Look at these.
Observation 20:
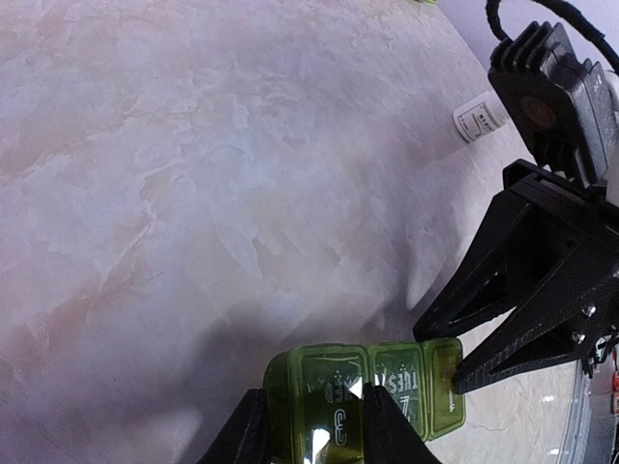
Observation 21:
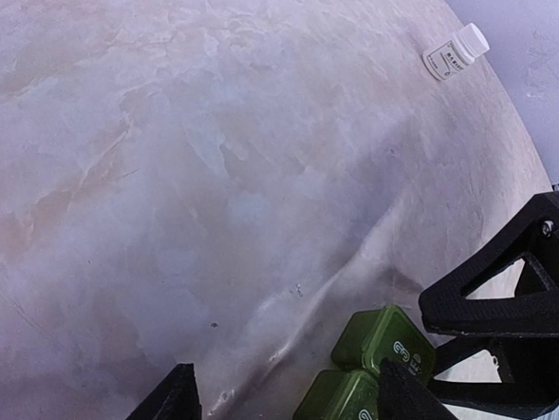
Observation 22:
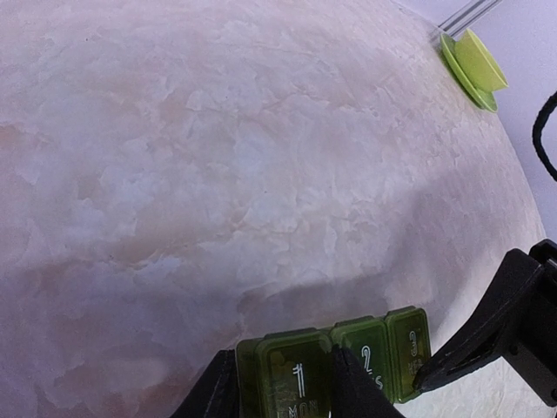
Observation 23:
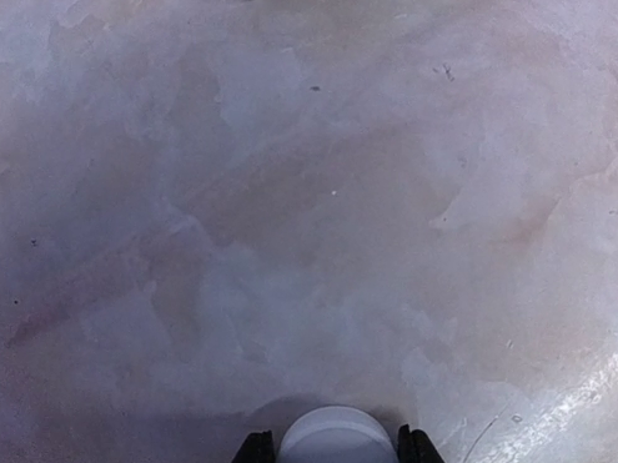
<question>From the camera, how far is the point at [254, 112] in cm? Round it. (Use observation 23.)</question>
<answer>About 11 cm</answer>
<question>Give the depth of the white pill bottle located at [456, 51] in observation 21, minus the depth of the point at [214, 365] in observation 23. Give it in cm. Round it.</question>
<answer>14 cm</answer>
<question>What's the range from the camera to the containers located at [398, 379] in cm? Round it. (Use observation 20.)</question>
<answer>About 11 cm</answer>
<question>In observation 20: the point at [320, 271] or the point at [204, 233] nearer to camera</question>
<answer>The point at [204, 233]</answer>
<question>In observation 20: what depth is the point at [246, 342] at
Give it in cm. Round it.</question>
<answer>About 11 cm</answer>
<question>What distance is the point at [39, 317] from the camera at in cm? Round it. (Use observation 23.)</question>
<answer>About 11 cm</answer>
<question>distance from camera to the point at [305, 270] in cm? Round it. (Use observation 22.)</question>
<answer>About 13 cm</answer>
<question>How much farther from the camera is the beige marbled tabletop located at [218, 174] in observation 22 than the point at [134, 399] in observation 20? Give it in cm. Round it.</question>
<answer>5 cm</answer>
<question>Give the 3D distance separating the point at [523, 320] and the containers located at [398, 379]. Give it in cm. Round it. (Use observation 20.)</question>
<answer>About 5 cm</answer>
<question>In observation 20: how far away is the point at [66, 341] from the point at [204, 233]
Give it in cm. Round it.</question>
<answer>About 6 cm</answer>
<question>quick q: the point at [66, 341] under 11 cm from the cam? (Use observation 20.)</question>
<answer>Yes</answer>
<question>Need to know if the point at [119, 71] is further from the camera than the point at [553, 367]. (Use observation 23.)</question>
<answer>Yes</answer>
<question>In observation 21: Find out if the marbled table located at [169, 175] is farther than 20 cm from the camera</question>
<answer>No</answer>
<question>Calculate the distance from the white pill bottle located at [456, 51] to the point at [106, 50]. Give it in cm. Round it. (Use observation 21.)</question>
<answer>About 27 cm</answer>
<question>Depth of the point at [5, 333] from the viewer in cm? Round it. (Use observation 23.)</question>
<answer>About 11 cm</answer>
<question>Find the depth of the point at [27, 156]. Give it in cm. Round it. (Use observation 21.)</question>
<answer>About 9 cm</answer>
